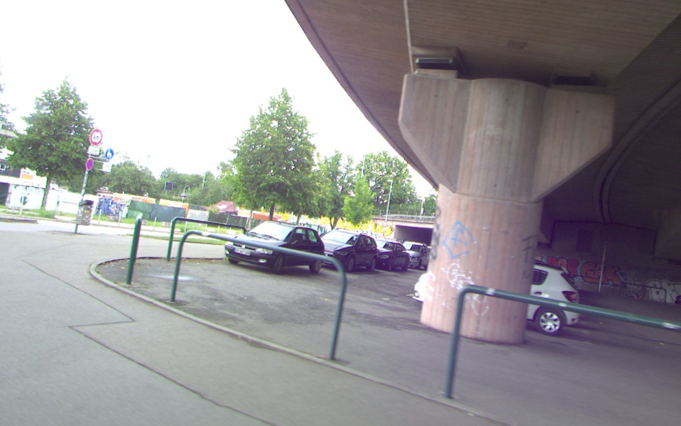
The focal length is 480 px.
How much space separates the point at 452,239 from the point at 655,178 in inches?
774

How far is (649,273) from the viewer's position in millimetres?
37219

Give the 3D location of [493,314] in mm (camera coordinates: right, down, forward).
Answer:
(2672, 1706, 8229)

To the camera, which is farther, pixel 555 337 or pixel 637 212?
pixel 637 212

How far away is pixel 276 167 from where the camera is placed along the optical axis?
1105 inches

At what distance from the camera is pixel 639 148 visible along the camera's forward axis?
19557 millimetres

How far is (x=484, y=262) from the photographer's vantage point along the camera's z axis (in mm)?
8308

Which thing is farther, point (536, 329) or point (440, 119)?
point (536, 329)

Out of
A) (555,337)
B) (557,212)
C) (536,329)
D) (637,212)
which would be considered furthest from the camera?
(557,212)

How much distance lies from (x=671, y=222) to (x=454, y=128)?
25.2 m

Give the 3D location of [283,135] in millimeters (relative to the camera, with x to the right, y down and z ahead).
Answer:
(-3324, -4465, 29323)

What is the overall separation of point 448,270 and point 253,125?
886 inches

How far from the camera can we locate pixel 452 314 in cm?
846

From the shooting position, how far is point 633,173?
23097mm

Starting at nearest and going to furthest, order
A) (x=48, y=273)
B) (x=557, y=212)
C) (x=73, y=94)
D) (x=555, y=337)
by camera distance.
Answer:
(x=48, y=273)
(x=555, y=337)
(x=557, y=212)
(x=73, y=94)

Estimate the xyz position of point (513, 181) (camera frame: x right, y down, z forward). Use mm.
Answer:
(3042, -529, 8309)

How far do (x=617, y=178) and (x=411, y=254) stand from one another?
11.7 m

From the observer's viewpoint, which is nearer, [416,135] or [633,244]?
[416,135]

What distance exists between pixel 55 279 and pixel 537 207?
7996mm

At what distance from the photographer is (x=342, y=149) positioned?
70.9 m

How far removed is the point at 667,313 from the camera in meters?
23.8

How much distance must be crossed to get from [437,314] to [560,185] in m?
3.13

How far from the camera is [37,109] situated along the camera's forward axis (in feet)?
125
